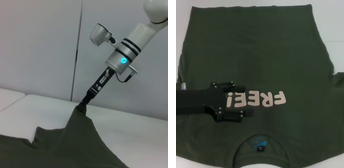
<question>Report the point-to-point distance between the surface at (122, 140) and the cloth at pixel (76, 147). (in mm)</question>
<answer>145</answer>
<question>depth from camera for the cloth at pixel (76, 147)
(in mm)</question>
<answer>523</answer>
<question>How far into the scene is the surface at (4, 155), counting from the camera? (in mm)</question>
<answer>454</answer>
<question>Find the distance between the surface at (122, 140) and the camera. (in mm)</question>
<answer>599</answer>
